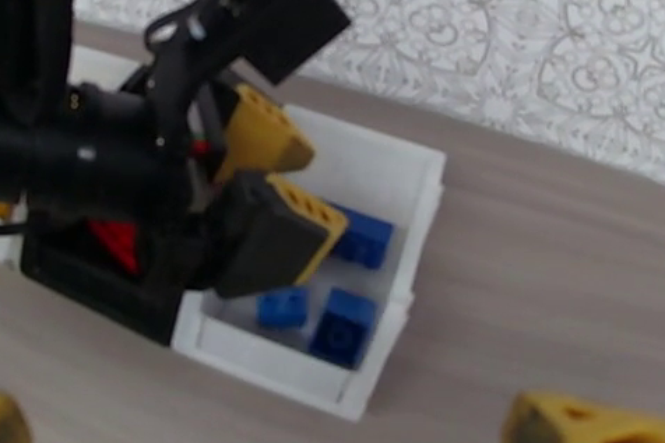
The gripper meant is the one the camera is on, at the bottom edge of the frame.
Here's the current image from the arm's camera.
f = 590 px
Which way should I jog the tool to line it up with the black bin at pixel (x=95, y=289), left or right? Answer in JSON.
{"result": "left"}
fingertips to the black bin at pixel (x=95, y=289), forward component along the tool axis only in cm? Answer in JSON.
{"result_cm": 21.1}
does the red brick at pixel (x=113, y=243) fall within 50 cm of gripper tips
Answer in JSON.
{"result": true}
